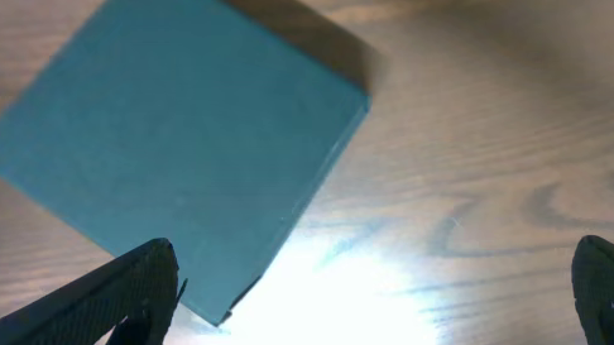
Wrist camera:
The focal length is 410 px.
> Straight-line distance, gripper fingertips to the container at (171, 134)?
~24 centimetres.
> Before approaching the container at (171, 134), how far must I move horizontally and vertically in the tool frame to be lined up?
14 centimetres to the left and 6 centimetres down.
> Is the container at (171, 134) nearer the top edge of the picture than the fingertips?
Yes.
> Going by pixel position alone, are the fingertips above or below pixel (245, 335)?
Above.
